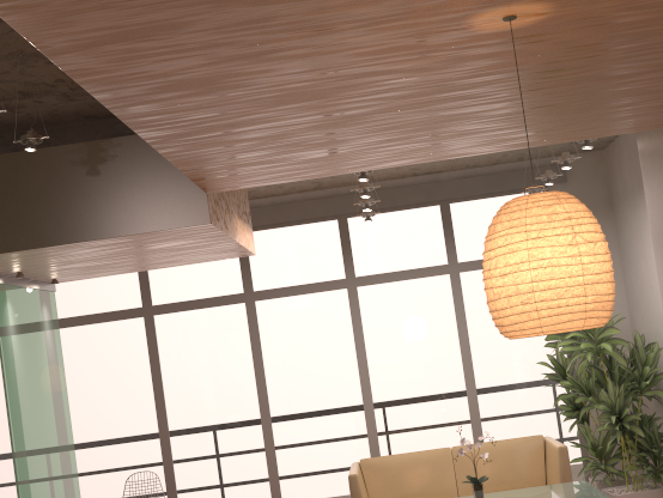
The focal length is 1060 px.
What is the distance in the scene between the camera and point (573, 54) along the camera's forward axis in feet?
13.3

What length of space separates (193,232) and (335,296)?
419cm

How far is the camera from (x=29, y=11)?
111 inches

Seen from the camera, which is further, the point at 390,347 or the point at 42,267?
the point at 390,347

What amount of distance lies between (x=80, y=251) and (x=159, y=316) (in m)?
4.00

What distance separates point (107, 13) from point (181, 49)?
43 cm

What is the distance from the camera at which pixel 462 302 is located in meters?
10.4

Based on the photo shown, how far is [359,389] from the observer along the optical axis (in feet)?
33.9

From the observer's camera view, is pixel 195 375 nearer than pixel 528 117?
No

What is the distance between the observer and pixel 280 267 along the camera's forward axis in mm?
10478

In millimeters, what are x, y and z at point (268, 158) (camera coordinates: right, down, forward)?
(-312, -447, 5292)

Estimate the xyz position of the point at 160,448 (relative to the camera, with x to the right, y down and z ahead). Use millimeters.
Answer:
(-1686, 1969, 10369)

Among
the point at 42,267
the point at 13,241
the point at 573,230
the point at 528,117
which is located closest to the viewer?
the point at 573,230

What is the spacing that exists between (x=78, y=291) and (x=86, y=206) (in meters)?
4.61

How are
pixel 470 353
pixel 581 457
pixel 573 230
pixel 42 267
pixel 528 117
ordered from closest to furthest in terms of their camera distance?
pixel 573 230, pixel 528 117, pixel 42 267, pixel 581 457, pixel 470 353

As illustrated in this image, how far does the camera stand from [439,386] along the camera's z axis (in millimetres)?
10296

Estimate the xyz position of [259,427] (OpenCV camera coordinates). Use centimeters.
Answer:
(-71, 176, 1034)

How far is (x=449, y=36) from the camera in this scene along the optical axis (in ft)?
11.7

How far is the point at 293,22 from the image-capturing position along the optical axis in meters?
3.20

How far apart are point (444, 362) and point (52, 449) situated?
4.16 m

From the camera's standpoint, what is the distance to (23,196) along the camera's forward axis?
6.15m

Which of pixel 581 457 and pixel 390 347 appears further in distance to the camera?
pixel 390 347

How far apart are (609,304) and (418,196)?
7.21 m
